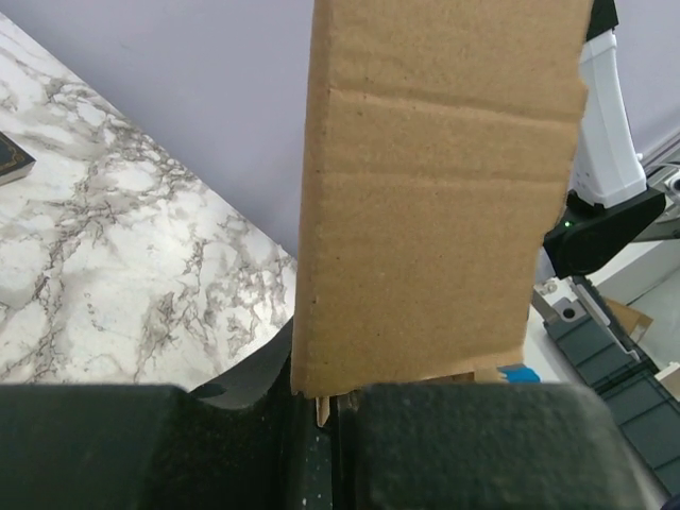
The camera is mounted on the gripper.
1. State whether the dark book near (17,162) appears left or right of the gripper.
The dark book near (17,162)? left.
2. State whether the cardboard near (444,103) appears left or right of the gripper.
The cardboard near (444,103)? right.
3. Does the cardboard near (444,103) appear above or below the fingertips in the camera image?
The cardboard near (444,103) appears above the fingertips in the camera image.
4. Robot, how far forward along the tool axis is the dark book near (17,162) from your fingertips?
25.3 cm.
